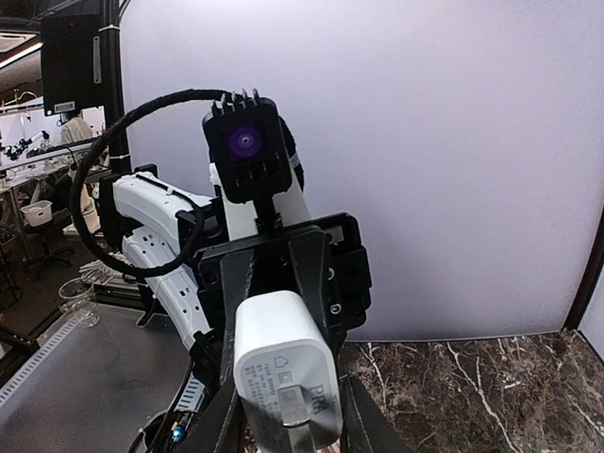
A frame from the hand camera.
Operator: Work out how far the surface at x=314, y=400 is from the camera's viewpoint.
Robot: roughly 80 mm
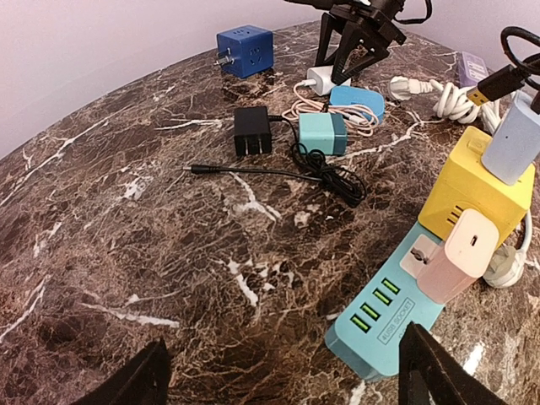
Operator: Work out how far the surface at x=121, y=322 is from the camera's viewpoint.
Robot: roughly 179 mm
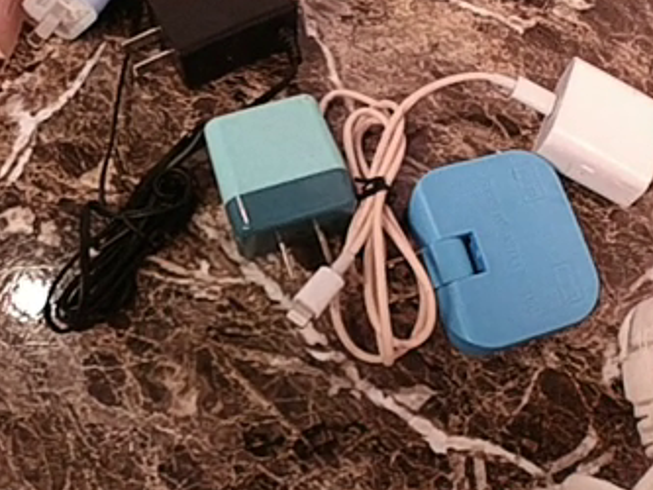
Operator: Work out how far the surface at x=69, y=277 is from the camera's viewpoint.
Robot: roughly 224 mm
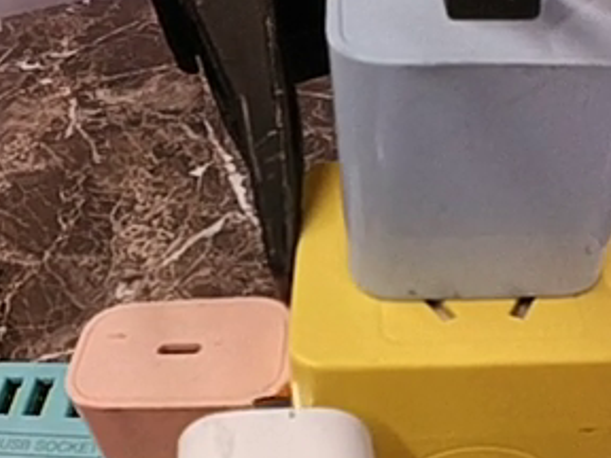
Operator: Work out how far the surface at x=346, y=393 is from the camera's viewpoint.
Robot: roughly 104 mm
